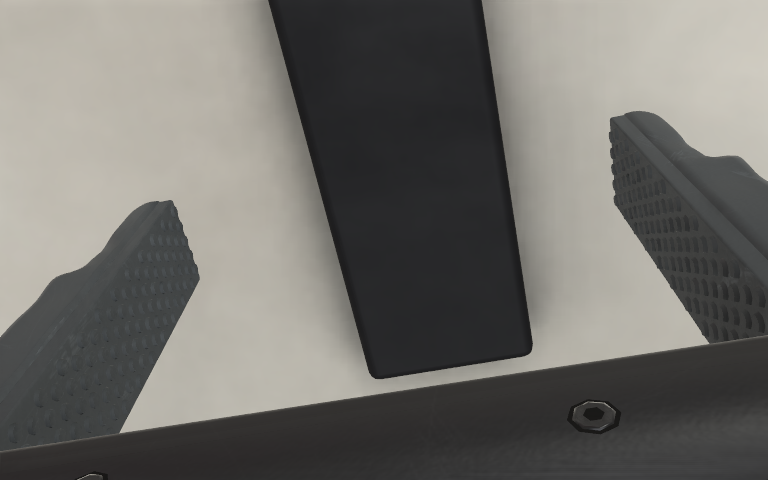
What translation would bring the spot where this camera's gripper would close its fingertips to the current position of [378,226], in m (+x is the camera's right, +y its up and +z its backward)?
(-0.004, -0.005, -0.049)

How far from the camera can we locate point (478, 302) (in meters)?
0.25

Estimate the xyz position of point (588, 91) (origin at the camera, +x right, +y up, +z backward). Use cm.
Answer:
(6.5, 4.7, -23.2)

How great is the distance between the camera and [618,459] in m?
0.06

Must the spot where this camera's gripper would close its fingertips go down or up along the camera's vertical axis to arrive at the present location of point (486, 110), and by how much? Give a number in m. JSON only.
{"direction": "up", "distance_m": 0.029}

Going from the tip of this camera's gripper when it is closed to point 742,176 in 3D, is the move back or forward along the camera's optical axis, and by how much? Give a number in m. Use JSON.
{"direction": "back", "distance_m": 0.055}

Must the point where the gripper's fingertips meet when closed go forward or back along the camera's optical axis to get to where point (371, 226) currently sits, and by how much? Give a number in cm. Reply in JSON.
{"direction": "forward", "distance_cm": 4.9}

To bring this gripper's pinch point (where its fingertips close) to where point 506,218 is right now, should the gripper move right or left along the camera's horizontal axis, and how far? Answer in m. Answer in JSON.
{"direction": "right", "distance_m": 0.037}

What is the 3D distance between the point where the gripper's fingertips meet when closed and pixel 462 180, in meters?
0.05

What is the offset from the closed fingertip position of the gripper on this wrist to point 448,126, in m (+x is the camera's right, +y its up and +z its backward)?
(0.017, 0.025, -0.034)

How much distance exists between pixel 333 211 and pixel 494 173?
0.05m

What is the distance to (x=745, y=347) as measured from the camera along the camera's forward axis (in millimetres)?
71

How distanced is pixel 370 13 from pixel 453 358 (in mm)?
121

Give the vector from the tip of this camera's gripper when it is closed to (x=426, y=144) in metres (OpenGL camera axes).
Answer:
(0.011, 0.020, -0.037)

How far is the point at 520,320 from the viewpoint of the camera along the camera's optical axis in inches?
9.81

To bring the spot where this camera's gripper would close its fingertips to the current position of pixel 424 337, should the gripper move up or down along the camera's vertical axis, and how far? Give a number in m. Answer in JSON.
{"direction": "down", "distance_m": 0.044}

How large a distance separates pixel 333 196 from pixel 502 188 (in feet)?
0.17

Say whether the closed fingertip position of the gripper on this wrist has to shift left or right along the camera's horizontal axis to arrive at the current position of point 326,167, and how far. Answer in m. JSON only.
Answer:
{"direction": "left", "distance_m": 0.020}

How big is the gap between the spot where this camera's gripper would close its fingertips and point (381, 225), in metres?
0.05

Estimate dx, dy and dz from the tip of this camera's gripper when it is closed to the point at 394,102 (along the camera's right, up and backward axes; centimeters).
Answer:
(0.1, 3.1, -3.1)
